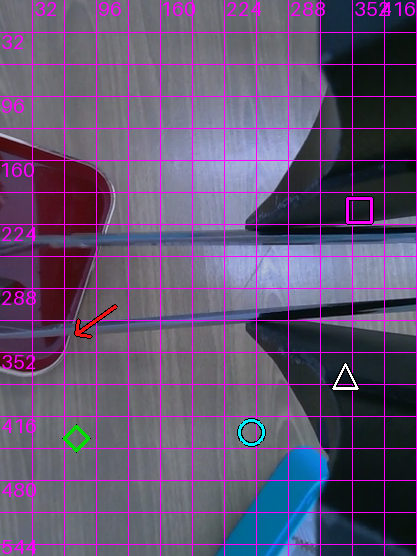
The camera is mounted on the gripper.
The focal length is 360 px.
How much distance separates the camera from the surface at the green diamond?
287 mm

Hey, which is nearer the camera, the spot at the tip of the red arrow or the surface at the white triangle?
The surface at the white triangle

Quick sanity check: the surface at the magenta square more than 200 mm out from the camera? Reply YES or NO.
NO

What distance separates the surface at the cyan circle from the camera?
313 mm

